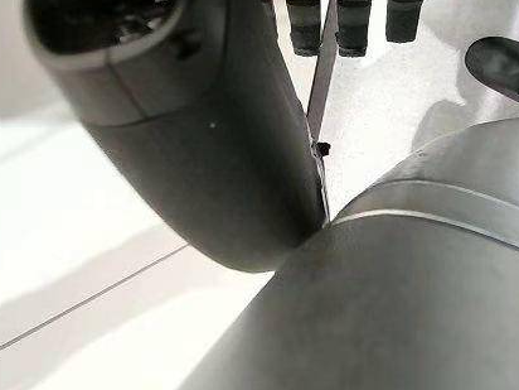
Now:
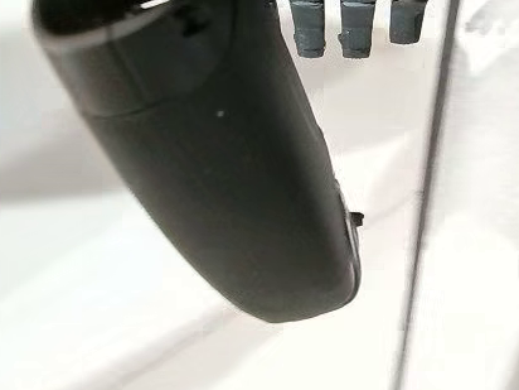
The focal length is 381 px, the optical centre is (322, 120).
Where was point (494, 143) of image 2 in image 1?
[365, 141]
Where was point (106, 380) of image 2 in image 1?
out of view
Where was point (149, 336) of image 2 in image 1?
out of view
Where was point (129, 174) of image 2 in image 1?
on the gripper
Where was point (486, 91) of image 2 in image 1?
[362, 91]
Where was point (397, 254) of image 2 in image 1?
hidden
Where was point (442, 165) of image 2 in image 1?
hidden
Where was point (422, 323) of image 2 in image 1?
hidden
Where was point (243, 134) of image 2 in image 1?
on the gripper
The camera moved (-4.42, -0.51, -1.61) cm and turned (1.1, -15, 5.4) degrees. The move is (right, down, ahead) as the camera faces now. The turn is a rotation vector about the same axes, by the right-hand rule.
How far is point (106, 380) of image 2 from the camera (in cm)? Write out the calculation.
Match in image 1: out of view, so can't triangulate
Estimated depth ≈ 29.6 cm
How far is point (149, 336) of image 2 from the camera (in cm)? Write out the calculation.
Match in image 1: out of view, so can't triangulate
Estimated depth ≈ 31.6 cm
